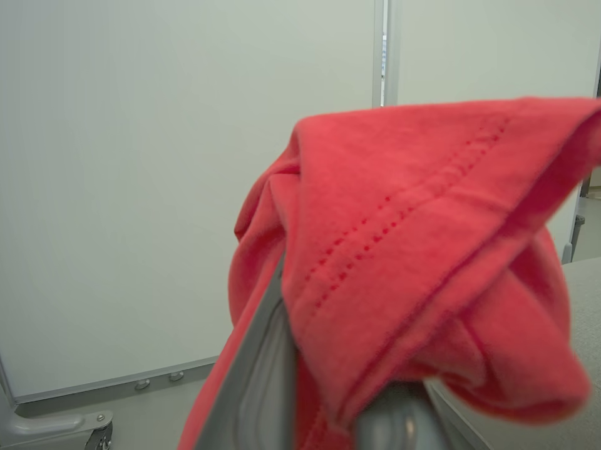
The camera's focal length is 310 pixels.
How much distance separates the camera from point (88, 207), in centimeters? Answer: 68.1
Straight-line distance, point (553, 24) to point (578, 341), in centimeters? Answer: 114.1
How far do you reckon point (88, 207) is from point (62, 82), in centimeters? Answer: 25.9
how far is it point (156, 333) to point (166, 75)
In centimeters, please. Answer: 62.3
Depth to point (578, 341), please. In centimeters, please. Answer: 45.2
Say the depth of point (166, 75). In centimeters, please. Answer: 66.5
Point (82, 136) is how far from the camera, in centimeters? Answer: 64.3
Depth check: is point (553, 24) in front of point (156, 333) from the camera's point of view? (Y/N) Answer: N
